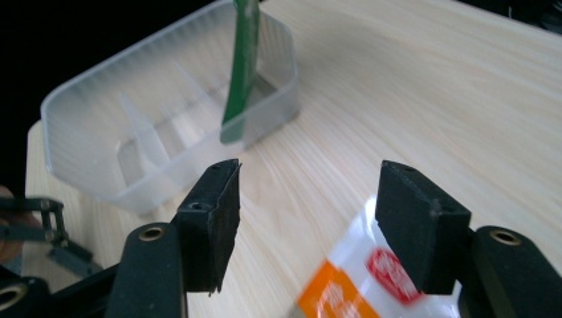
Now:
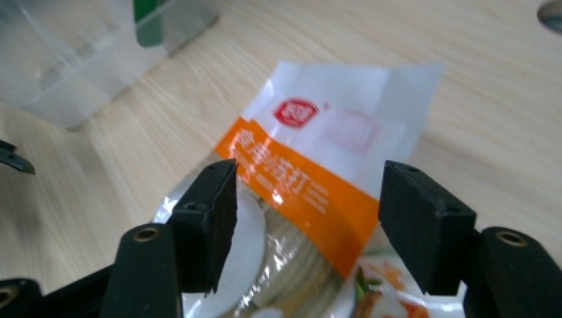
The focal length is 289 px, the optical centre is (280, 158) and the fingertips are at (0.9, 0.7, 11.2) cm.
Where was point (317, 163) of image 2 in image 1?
out of view
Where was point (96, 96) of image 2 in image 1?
[170, 188]
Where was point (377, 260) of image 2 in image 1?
out of view
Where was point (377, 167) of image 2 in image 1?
out of view
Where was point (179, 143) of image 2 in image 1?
[250, 261]
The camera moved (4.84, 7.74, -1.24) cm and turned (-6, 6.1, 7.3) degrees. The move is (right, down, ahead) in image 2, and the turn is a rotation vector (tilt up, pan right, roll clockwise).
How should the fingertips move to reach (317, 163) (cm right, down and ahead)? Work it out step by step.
Match in image 1: out of view, so can't triangulate
Depth by eye ≈ 16.8 cm
Right of the camera = (x - centre x) · depth / focal length = (317 - 280) · 16.8 / 289 = 2.2 cm
Down from the camera = (y - centre y) · depth / focal length = (163 - 158) · 16.8 / 289 = 0.3 cm
Offset = (right, down, depth) - fingertips = (2.2, 0.3, 16.8) - (0.9, 0.7, 11.2) = (1.3, -0.4, 5.6) cm
Between the fingers? no
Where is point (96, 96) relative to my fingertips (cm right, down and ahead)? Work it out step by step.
Match in image 1: (170, 188)
Lens distortion: small
With the camera's turn undone = (170, 188) rotated by (6, -6.1, -7.3) degrees = (137, 175)
Shift in y = 175 - 96 = 79 px
Pixels from centre = 175 - 158 = 17 px
Depth = (focal length · move down - pixels from centre · move ahead) / shift = (289 · 7.74 - 17 · (-1.24)) / 79 = (2236.86 - (-21.08)) / 79 = 2257.94 / 79 = 28.6 cm
Right of the camera ≈ -18.4 cm
Down from the camera ≈ -6.3 cm
Offset = (right, down, depth) - fingertips = (-18.4, -6.3, 28.6) - (0.9, 0.7, 11.2) = (-19.3, -7.0, 17.4) cm
Between the fingers? no
